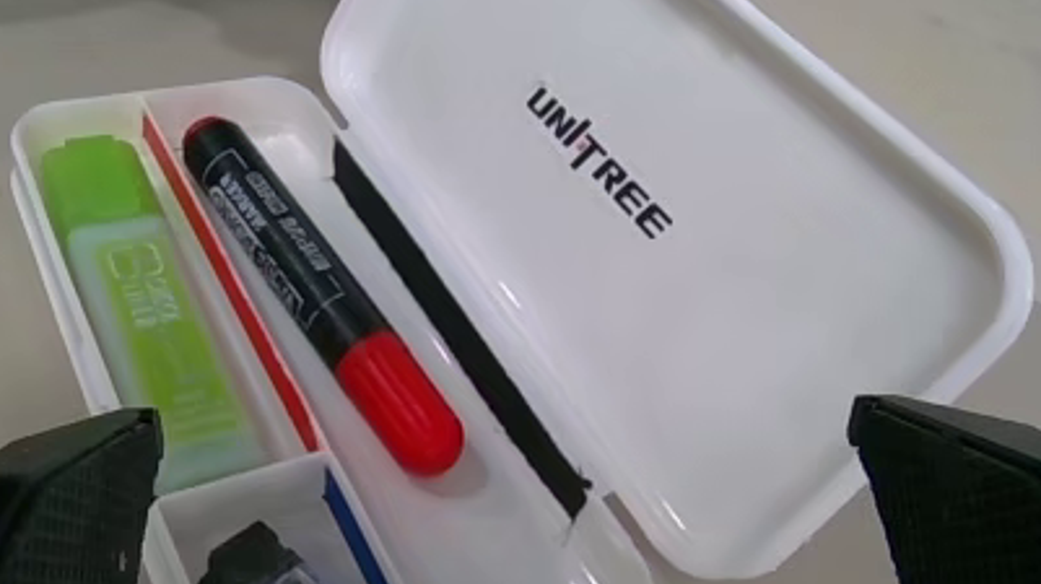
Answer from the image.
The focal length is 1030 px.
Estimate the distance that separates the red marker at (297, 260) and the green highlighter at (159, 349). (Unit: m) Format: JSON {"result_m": 0.042}
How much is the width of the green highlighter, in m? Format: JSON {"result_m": 0.023}
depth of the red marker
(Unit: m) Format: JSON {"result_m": 0.249}
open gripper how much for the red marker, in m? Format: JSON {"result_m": 0.017}
